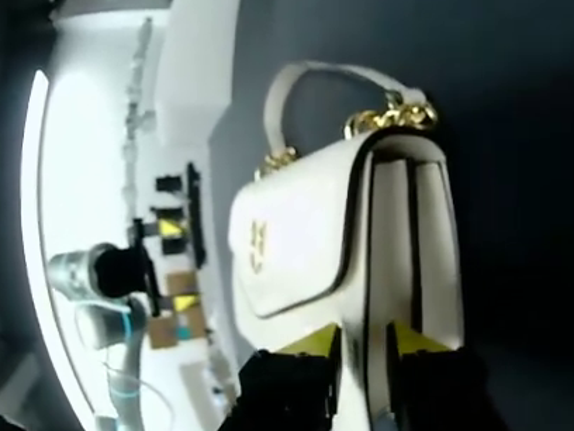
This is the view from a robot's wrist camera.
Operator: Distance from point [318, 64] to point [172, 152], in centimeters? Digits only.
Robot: 237.2
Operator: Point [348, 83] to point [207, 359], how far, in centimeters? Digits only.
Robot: 329.0
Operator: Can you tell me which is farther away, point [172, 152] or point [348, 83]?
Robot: point [172, 152]
